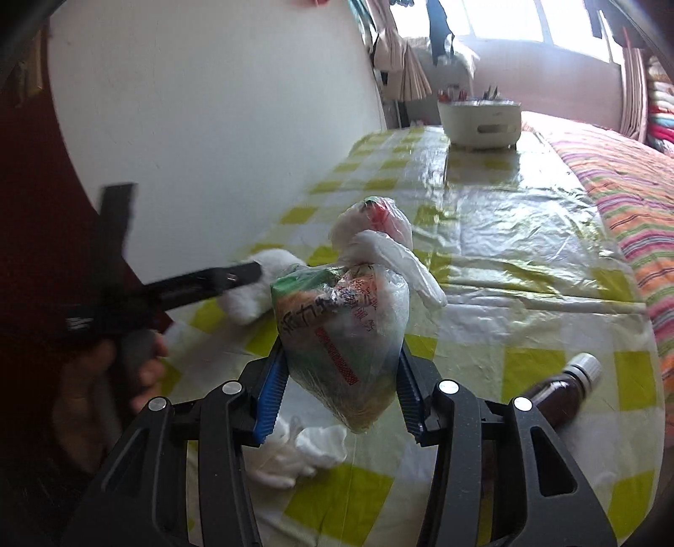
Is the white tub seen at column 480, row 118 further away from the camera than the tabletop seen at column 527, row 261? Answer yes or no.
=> Yes
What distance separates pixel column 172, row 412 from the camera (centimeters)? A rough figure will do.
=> 6cm.
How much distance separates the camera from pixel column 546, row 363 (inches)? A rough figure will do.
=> It's 6in away.
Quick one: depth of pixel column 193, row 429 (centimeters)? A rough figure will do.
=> About 6cm from the camera.
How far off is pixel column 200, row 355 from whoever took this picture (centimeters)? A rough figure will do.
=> 25cm or so.
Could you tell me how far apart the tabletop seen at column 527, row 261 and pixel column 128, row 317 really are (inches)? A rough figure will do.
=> Close to 14in.
